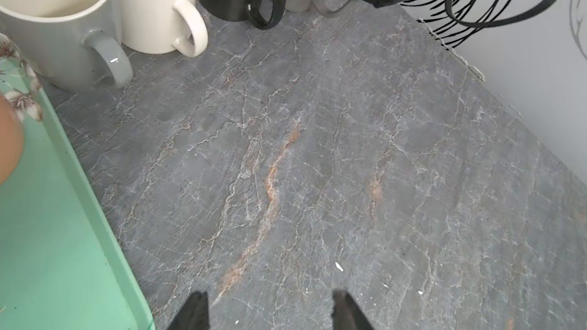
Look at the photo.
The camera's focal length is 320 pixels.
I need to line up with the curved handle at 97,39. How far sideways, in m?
Compared with the fingertips, the curved handle at 97,39 sits off to the side by 0.117 m to the left.
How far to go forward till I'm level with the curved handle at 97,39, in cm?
Projected onto the approach axis, the distance from the fingertips to the curved handle at 97,39 comes to 15.4 cm.
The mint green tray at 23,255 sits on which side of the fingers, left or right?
Aligning the TCP with the mint green tray at 23,255 requires a shift to the left.
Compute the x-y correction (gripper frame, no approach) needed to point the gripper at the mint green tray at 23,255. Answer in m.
To center the mint green tray at 23,255 on the tool axis, the gripper moves 0.172 m to the left and 0.092 m down.
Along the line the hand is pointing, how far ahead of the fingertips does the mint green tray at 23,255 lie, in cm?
The remaining forward travel before the fingers are even with the mint green tray at 23,255 is 9.8 cm.
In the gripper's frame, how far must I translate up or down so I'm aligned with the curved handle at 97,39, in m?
The gripper's vertical error to the curved handle at 97,39, expressed in its own frame, is 0.035 m up.
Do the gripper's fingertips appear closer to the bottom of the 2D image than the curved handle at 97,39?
Yes.
